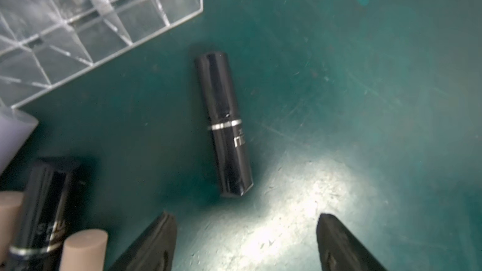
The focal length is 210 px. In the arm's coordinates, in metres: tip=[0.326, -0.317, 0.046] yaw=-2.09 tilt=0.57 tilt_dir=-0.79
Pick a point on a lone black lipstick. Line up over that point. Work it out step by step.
Lone black lipstick: pixel (223, 124)
Where the gripper would land: (237, 198)
Error right in the image: about -0.010 m
Error up in the image: about 0.044 m
Image right, in the arm's axes = (cos(yaw), sin(yaw)) = (cos(-2.09), sin(-2.09)) = (-0.496, -0.868)
Image up, in the arm's axes = (-sin(yaw), cos(yaw)) = (0.868, -0.496)
Move = error right * image right + error up * image up = -0.010 * (-0.496, -0.868) + 0.044 * (0.868, -0.496) = (0.043, -0.013) m
New position = tip + move = (0.326, -0.317) + (0.043, -0.013) = (0.369, -0.330) m
Distance to move = sqrt(0.043^2 + (-0.013)^2) = 0.045 m
Lined up before moving (within 0.02 m)? 0.045 >= 0.02, so no
